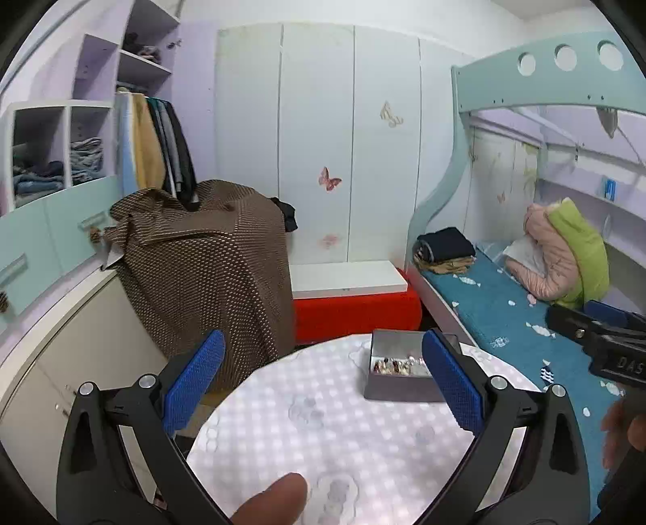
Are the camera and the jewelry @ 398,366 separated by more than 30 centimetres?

yes

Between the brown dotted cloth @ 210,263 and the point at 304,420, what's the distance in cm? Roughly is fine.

48 centimetres

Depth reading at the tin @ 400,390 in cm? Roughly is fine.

30 centimetres

